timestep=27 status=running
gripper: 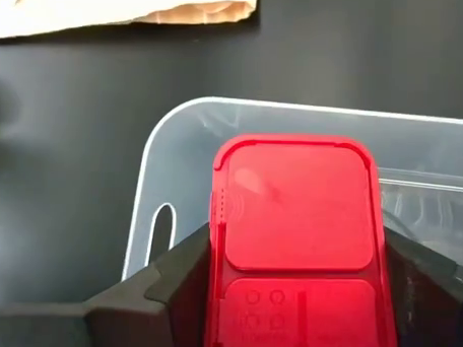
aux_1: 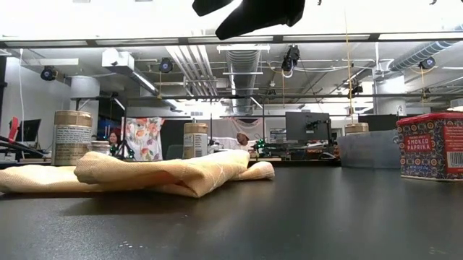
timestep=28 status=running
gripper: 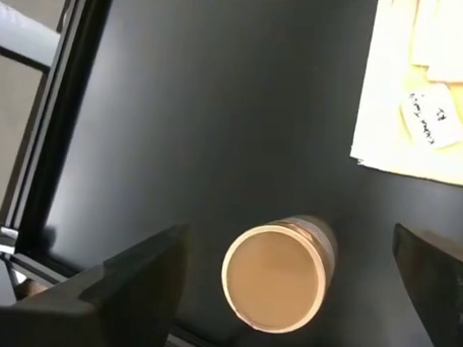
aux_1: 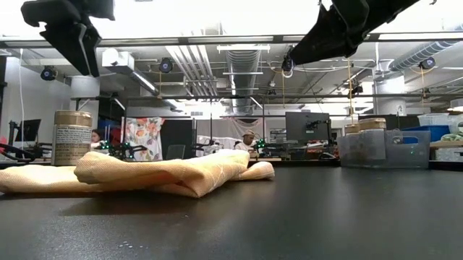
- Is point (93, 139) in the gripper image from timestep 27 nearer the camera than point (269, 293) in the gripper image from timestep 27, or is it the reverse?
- Point (269, 293) in the gripper image from timestep 27 sits closer.
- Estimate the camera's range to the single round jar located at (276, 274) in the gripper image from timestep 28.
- Maybe 7.0 inches.
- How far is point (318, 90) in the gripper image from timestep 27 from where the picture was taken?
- Its depth is about 7.9 inches.
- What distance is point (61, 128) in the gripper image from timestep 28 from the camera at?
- Maybe 15.0 inches.
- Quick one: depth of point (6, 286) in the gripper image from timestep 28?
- It's roughly 14.6 inches from the lens.
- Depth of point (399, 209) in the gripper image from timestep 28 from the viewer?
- Roughly 9.8 inches from the viewpoint.
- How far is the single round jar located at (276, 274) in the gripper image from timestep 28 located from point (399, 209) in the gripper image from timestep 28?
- Approximately 5.2 inches.
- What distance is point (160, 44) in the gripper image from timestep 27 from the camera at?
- Looks like 8.9 inches.
